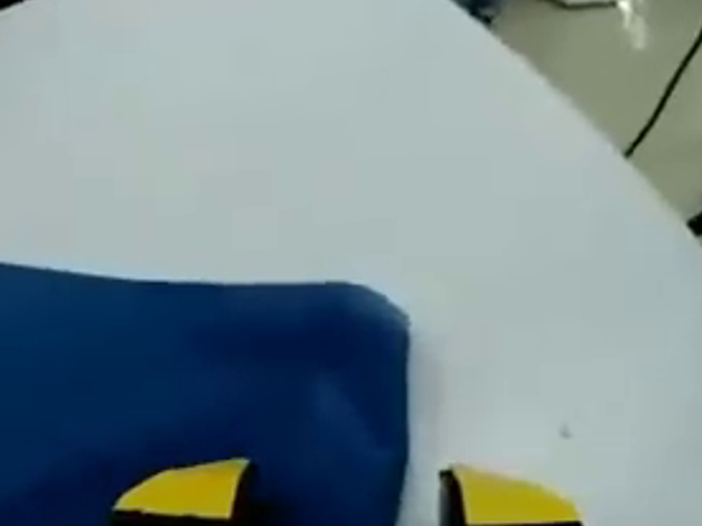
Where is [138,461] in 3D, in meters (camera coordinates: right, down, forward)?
(-0.063, 0.060, 0.145)

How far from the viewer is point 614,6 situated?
7.544 feet

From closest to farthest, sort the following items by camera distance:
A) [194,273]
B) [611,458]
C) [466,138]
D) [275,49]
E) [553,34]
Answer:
1. [611,458]
2. [194,273]
3. [466,138]
4. [275,49]
5. [553,34]

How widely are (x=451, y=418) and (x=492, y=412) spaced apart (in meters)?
0.012

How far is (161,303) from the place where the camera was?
0.189 metres

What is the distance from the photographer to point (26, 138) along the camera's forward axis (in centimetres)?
32.7

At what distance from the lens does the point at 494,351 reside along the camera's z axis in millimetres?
160

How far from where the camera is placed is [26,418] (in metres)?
0.159

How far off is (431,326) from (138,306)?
10.6cm

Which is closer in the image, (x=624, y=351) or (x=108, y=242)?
(x=624, y=351)

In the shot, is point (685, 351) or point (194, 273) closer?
point (685, 351)

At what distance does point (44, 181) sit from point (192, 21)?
0.231m

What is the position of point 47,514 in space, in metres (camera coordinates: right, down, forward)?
(-0.092, 0.080, 0.135)

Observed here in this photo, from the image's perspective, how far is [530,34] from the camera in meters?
2.108

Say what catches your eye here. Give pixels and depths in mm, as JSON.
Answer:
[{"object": "blue sleeve", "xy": [105, 392], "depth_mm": 165}]

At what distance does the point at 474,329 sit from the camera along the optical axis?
168 millimetres

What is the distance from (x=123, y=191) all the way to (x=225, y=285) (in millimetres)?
104

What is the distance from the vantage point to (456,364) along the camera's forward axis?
0.159 metres
